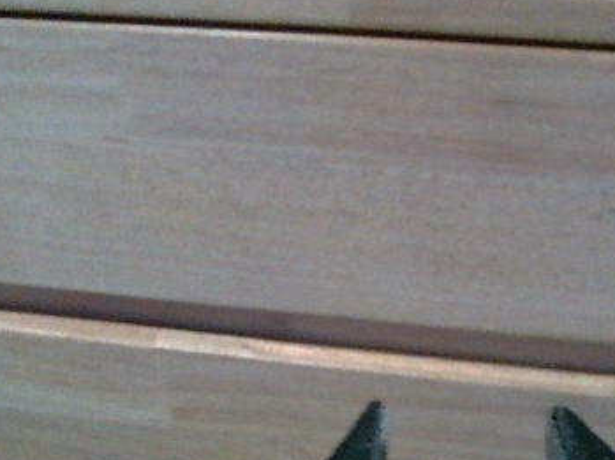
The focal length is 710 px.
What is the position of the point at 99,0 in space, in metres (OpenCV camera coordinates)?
(-0.079, -0.088, 0.291)

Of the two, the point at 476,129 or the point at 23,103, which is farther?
the point at 23,103

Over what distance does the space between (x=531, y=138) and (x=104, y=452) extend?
0.304 metres

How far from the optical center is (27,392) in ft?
1.338

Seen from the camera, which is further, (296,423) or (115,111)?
(296,423)

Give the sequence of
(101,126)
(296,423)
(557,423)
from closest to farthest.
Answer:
(557,423) → (101,126) → (296,423)

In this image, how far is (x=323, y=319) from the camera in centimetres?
34.3

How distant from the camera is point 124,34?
0.291 meters

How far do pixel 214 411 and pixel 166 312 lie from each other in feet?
0.198

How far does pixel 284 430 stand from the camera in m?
0.376

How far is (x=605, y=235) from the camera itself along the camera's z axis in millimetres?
278

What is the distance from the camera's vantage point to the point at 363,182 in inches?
11.61

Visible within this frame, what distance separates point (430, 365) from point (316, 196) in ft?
0.344

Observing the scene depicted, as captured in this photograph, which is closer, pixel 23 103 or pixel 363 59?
pixel 363 59

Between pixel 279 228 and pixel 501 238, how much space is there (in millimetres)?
97

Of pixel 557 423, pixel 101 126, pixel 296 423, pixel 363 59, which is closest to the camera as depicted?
pixel 557 423

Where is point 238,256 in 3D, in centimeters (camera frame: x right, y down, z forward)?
(-3.1, 1.3, 32.8)

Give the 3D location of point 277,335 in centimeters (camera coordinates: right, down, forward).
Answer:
(-1.5, 5.4, 35.9)

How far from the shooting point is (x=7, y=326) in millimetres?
388

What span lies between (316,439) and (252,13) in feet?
0.716

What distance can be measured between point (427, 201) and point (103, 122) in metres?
0.140

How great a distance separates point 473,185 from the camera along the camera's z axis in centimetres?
28.3

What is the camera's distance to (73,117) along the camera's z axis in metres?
0.315
